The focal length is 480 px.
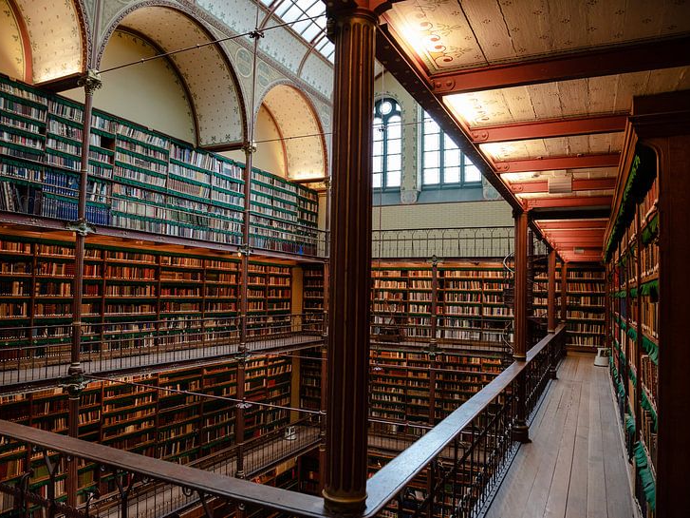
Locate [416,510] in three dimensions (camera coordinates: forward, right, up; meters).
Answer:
(1.88, 0.28, -0.98)

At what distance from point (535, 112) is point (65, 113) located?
22.6 feet

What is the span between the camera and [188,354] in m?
7.89

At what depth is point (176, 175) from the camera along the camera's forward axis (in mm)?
9079

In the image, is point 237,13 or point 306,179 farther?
point 306,179

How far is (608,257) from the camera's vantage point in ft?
29.6

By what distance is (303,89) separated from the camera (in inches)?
445

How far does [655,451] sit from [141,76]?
30.4 feet

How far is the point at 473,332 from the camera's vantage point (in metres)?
10.9

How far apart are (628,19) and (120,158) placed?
7.82 meters

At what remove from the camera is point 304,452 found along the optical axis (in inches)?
383

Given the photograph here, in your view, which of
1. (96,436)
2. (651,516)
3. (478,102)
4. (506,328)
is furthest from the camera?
(506,328)

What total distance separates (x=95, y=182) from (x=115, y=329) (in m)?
2.42

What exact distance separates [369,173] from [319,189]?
11.9m

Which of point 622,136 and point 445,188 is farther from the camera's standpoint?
point 445,188

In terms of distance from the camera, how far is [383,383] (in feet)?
38.2

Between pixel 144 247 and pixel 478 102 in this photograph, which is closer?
pixel 478 102

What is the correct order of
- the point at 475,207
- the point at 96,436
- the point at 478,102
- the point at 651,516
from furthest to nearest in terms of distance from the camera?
the point at 475,207 > the point at 96,436 > the point at 478,102 > the point at 651,516

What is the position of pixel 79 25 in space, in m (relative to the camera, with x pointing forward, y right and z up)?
(6.36, -3.52, 3.09)

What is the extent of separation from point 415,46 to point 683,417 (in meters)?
1.98

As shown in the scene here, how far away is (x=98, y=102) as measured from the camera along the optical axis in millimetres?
7890

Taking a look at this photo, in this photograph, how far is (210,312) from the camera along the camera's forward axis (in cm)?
994

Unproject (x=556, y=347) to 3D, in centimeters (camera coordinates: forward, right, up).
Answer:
(830, 364, -152)
